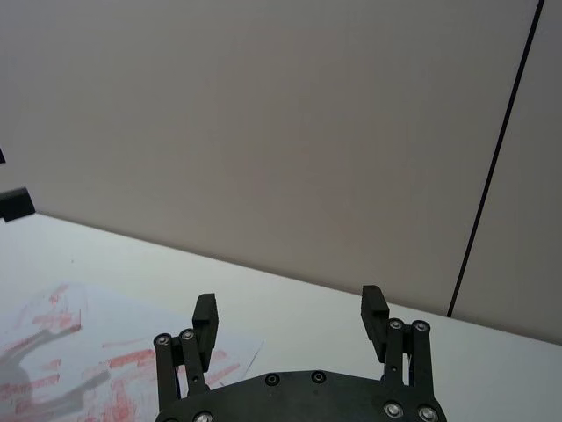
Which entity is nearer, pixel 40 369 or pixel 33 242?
pixel 40 369

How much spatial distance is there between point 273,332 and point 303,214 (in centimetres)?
14.3

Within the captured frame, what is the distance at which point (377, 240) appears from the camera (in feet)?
1.321

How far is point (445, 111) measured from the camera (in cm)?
32.3

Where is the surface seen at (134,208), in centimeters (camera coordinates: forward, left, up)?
(53.2, 22.1, 0.4)

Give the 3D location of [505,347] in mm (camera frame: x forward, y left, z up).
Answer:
(361, -240, -144)

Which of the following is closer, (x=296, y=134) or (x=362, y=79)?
(x=362, y=79)

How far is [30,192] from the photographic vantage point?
1.998ft

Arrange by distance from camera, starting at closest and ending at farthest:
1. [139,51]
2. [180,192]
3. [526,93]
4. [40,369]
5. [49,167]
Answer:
[526,93] < [40,369] < [139,51] < [180,192] < [49,167]

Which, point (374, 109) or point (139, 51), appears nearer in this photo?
point (374, 109)

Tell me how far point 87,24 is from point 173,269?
1.096ft

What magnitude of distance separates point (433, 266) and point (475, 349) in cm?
9.3

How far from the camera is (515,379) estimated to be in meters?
0.331

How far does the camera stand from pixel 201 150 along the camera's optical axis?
445 mm

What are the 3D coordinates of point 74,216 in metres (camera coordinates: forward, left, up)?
(0.589, 0.350, -0.009)

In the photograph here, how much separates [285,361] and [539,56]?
352mm

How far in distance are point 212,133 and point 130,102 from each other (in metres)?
0.127

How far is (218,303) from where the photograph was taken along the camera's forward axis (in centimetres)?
42.3

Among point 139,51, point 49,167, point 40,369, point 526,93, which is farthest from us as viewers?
point 49,167

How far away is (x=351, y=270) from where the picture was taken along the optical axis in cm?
43.2

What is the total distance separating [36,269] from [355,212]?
43.1 centimetres

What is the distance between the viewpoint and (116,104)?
466mm

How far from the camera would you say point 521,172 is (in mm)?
318
